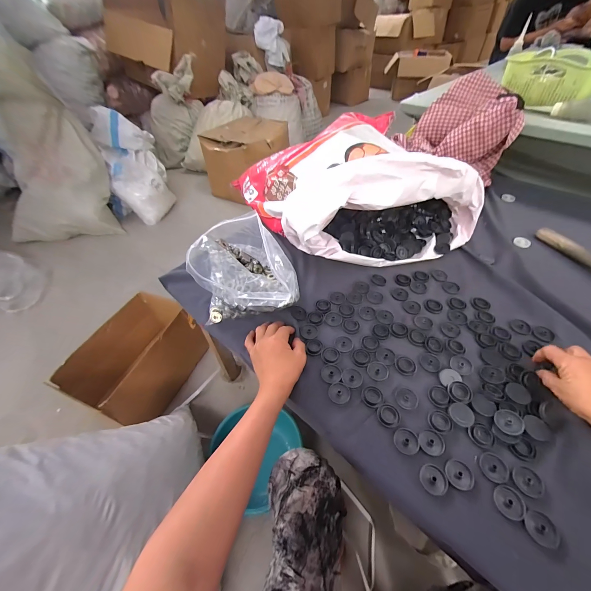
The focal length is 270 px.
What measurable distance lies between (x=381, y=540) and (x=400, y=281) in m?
0.63

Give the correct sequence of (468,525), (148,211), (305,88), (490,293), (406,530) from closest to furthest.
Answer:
(468,525)
(490,293)
(406,530)
(148,211)
(305,88)

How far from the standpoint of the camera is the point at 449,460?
36.7cm

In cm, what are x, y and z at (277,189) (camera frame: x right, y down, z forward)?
(-4.8, -27.6, 71.2)

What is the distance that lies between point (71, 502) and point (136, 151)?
85.63 inches

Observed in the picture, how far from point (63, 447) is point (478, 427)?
0.71 metres

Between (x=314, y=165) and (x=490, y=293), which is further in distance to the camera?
(x=314, y=165)

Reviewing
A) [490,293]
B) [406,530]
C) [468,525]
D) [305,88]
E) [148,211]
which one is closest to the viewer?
[468,525]

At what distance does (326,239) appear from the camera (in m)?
0.62

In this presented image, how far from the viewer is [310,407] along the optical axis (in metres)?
0.42

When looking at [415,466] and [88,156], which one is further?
[88,156]

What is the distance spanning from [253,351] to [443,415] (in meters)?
0.31

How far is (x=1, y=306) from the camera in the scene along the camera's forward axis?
3.566 ft

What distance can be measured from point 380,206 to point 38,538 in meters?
0.75

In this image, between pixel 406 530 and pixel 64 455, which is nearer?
pixel 64 455

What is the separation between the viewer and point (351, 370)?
0.46 m

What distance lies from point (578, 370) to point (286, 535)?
457mm

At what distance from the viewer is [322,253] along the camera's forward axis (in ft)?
1.93

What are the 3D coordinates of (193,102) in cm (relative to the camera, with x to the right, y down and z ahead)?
(-81.4, -154.4, 218.6)

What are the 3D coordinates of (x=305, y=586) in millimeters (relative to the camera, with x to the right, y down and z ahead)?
(13, 378, 354)

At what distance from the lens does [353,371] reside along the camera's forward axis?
45.7 cm

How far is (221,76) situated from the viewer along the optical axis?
2.18m

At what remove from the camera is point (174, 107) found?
84.14 inches
